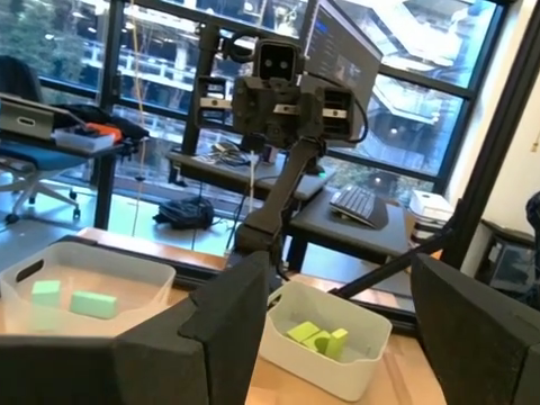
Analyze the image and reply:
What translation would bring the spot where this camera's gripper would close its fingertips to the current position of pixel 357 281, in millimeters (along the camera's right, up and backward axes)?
(149, -135, -586)

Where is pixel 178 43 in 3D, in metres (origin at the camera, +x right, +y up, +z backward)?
(-0.785, 1.381, -3.253)

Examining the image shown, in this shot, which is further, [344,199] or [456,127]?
[456,127]

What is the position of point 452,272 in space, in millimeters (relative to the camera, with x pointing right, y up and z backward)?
(44, -17, -83)

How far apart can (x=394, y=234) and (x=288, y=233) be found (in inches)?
14.12

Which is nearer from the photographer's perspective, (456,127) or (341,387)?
(341,387)

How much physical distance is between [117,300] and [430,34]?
3.448 meters

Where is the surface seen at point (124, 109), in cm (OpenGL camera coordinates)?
(-129.4, 83.2, -341.2)

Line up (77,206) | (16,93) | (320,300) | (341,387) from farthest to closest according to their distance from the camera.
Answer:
(77,206)
(16,93)
(320,300)
(341,387)

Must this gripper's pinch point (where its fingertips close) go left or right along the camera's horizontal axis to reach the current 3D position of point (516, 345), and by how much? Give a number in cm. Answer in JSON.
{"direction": "right", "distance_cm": 1.8}

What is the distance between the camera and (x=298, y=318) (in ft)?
2.156

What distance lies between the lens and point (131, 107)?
134.11 inches

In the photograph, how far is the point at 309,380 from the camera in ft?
1.747

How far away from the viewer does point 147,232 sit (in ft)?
9.212

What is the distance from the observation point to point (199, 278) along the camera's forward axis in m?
0.736

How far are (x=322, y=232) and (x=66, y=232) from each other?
2374mm

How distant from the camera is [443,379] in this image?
0.265 feet

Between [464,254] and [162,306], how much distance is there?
537 millimetres

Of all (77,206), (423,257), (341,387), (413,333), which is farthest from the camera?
(77,206)

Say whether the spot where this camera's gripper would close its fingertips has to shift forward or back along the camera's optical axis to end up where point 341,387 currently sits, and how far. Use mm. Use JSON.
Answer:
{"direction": "forward", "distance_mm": 400}

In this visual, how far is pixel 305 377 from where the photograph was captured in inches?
21.12

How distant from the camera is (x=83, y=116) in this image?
2156 mm

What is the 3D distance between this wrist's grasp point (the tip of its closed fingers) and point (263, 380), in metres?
0.485

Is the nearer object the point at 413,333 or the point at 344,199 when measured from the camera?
the point at 413,333

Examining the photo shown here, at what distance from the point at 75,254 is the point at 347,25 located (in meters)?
0.867

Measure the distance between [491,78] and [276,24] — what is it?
6.376ft

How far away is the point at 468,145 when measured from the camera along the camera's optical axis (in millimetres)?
3171
